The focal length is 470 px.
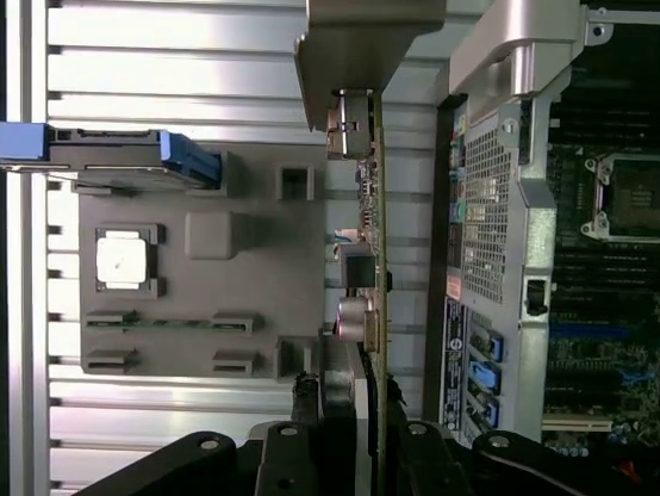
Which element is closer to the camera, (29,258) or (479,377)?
(479,377)

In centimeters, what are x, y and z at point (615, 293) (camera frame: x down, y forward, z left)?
(4.0, 40.8, -24.9)

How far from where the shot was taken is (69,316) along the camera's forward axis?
42.6cm

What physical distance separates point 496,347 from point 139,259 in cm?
29.3

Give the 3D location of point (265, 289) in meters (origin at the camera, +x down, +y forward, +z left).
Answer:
(0.037, 0.419, 0.058)

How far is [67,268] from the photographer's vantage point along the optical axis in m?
0.423

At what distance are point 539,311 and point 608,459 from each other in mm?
240

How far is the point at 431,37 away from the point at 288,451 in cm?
40.3

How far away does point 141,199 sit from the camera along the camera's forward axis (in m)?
0.411

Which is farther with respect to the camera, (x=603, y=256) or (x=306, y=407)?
(x=603, y=256)

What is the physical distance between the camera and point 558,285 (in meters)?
0.407

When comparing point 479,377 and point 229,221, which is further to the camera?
point 479,377

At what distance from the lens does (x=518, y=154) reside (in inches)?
10.57

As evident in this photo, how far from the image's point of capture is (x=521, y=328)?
25.8 cm

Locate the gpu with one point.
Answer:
[368,259]

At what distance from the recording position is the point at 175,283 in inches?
16.43

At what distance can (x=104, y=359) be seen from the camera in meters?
0.397

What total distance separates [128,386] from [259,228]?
193 millimetres
